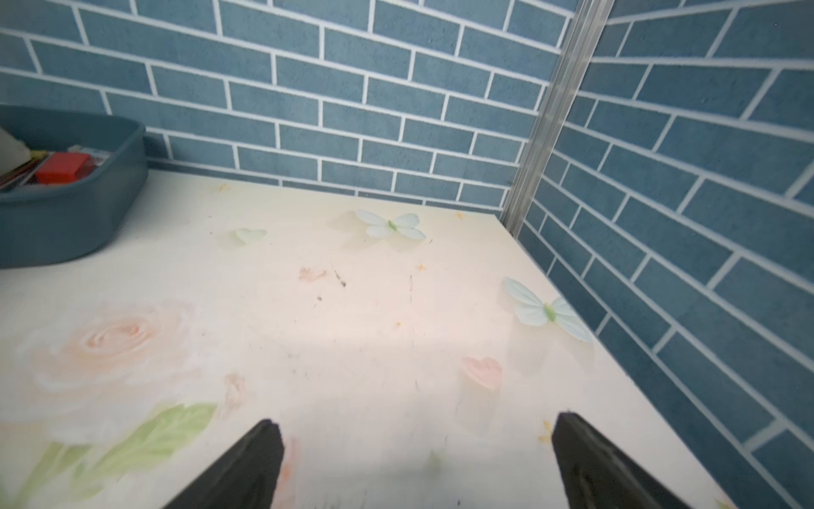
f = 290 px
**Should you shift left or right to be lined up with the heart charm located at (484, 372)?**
right

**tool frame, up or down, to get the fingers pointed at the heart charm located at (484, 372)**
down

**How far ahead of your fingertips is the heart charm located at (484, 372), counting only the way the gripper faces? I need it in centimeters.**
12

